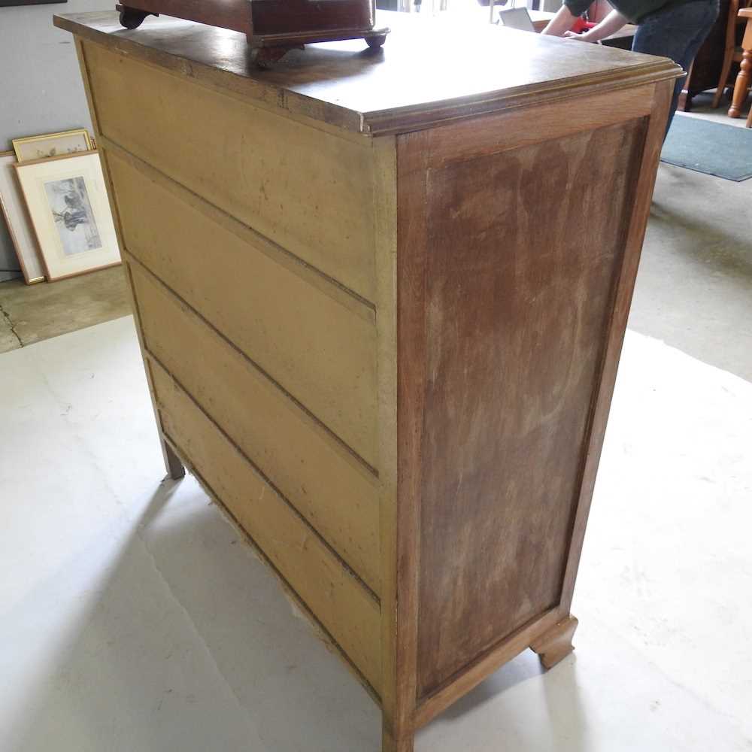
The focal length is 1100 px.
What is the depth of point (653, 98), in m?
2.019
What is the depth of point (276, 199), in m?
2.069
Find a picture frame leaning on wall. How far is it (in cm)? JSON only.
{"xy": [70, 213], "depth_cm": 462.8}
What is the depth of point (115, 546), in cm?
310.3
